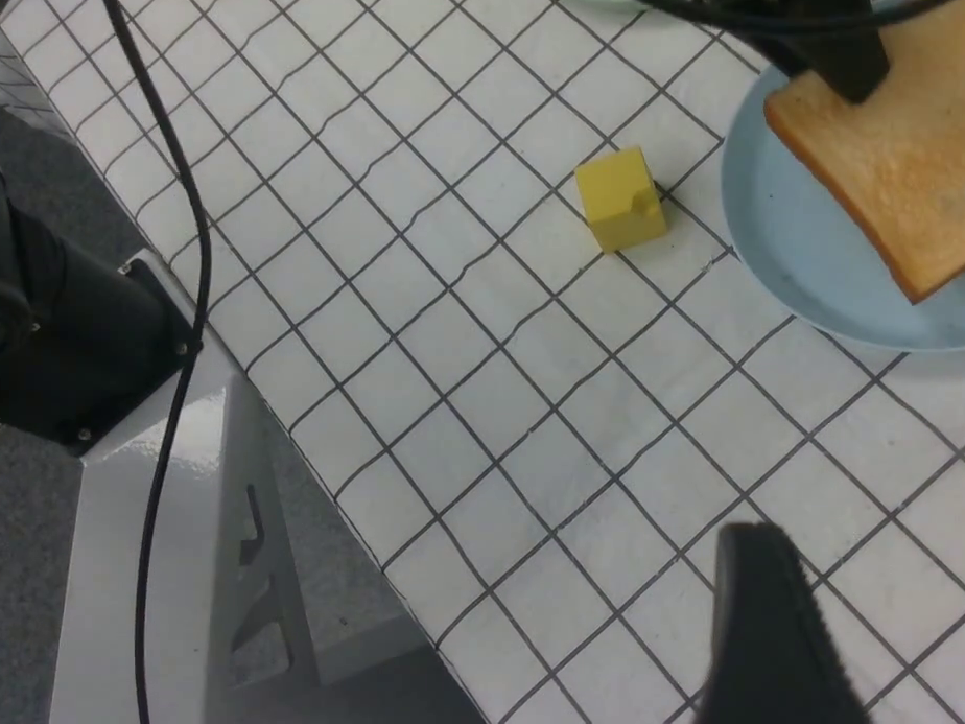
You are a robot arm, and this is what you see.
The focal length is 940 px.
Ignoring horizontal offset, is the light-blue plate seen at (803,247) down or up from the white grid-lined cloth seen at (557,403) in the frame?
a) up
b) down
a
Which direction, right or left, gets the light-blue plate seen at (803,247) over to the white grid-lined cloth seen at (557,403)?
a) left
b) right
a
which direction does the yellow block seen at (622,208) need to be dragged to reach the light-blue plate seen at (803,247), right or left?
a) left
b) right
b
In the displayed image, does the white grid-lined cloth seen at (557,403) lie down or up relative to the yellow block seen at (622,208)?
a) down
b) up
a
